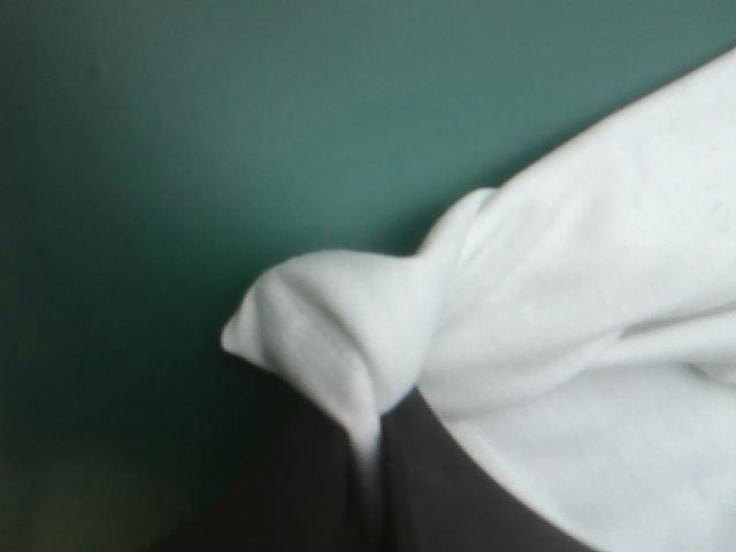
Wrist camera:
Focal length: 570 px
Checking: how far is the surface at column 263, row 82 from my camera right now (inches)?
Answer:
Close to 5 inches.
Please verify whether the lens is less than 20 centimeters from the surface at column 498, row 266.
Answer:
yes
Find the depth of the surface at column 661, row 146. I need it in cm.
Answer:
Around 13 centimeters.
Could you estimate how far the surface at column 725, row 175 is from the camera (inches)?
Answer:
That's 5 inches.
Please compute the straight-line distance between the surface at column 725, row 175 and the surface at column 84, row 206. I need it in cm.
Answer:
I get 14 centimeters.
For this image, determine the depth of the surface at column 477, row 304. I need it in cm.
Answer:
Roughly 12 centimeters from the viewpoint.
